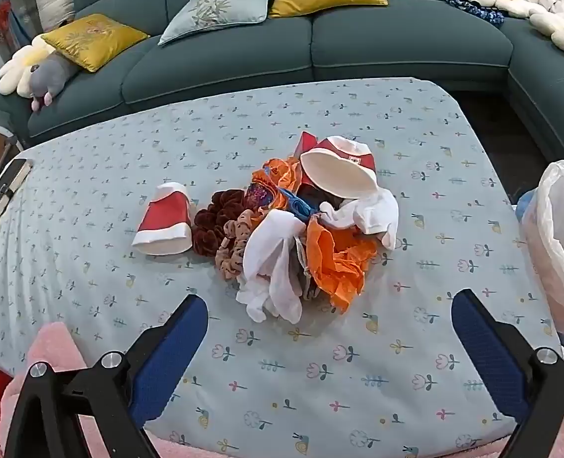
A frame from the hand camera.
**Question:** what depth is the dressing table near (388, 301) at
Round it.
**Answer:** This image doesn't seem to have a dressing table in it.

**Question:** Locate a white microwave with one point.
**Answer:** This photo doesn't show any white microwave.

**Question:** Does the photo show a teal sofa?
**Answer:** Yes

**Question:** Point to an orange plastic bag, then give the depth in centimeters.
**Answer:** (338, 262), 22 centimetres

**Question:** Give the pixel coordinates of a red-and-white paper cup.
**Answer:** (343, 173)

**Question:** Would the pale blue flowered cloth near (306, 379) be farther from the viewpoint than the spot at (382, 258)?
**Answer:** No

